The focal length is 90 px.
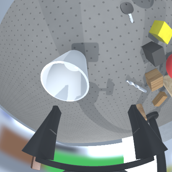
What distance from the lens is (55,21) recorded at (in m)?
0.13

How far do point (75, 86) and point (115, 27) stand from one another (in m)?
0.14

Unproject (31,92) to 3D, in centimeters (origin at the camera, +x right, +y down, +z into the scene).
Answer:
(-21.0, 2.4, 28.2)

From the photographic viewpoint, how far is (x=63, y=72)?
0.609 feet

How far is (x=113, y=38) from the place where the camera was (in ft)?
0.48

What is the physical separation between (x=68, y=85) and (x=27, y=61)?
14.6cm

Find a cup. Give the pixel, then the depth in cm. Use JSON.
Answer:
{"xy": [66, 77], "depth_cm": 18.6}

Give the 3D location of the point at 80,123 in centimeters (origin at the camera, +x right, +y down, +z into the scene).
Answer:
(-3.0, 19.2, 40.7)

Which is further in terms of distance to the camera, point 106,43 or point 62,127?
point 62,127

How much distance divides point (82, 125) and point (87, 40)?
0.41 metres

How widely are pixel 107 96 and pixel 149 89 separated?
14.4 cm

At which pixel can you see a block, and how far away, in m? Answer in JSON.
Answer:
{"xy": [154, 53], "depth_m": 0.112}

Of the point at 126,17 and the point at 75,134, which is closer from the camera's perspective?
the point at 126,17

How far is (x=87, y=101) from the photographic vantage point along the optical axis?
28.2 centimetres

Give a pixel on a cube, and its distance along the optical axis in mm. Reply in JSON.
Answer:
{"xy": [161, 31], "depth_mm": 87}

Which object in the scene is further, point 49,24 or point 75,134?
point 75,134

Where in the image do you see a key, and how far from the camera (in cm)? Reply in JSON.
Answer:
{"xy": [127, 9], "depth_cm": 9.9}

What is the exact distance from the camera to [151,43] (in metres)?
0.13

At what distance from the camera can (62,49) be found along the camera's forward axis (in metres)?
0.17

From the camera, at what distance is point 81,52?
6.88 inches

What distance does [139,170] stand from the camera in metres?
0.95
